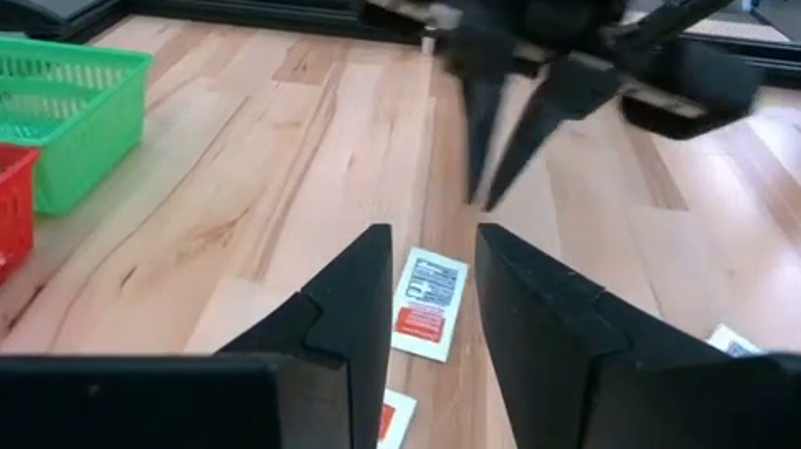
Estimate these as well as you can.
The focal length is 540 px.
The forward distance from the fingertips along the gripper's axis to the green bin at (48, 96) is 25.5 centimetres.
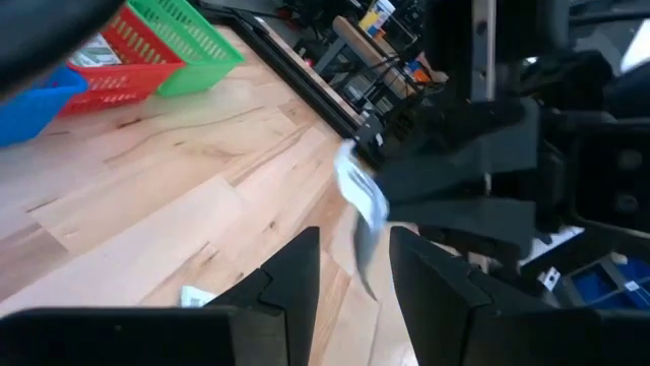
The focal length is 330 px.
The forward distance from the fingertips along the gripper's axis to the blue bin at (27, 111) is 9.2 centimetres.
